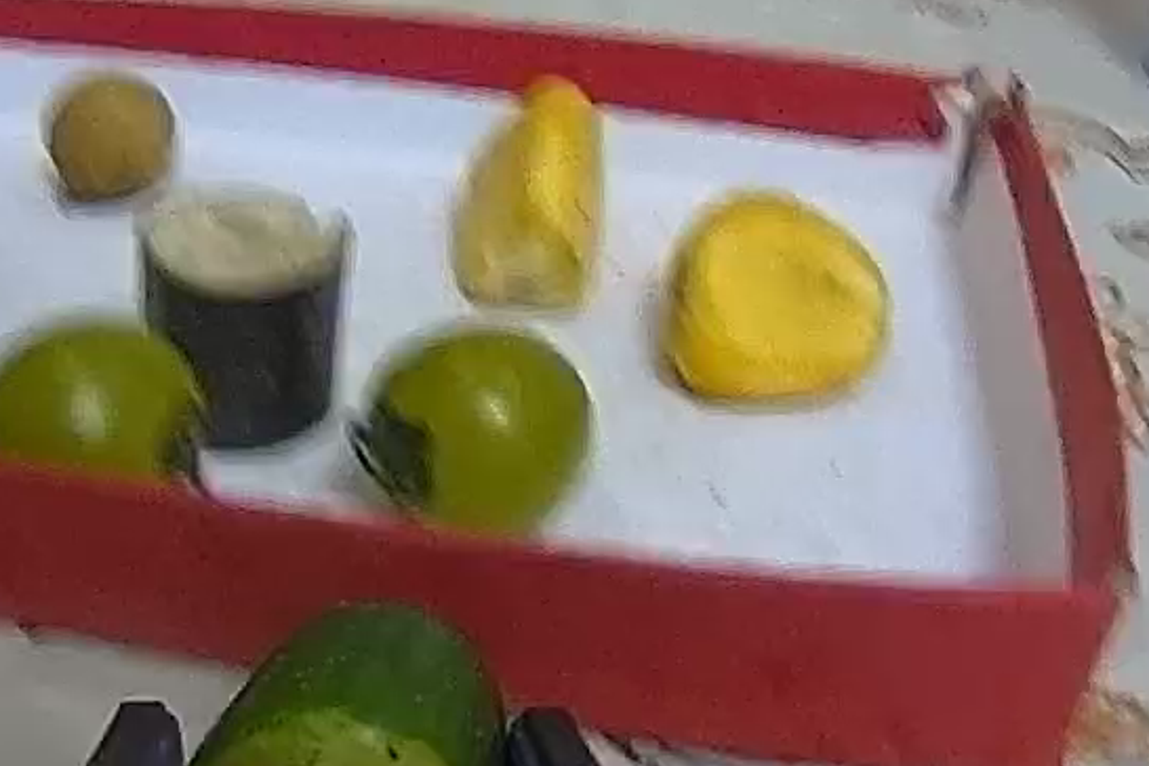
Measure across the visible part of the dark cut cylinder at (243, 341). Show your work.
Physical size ≈ 4.6 cm
Opposite edges: (243, 186), (243, 449)
Size in pixels = 449 - 186 = 263 px
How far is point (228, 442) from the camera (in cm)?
25.6
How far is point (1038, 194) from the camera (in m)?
0.282
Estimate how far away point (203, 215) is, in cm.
26.1
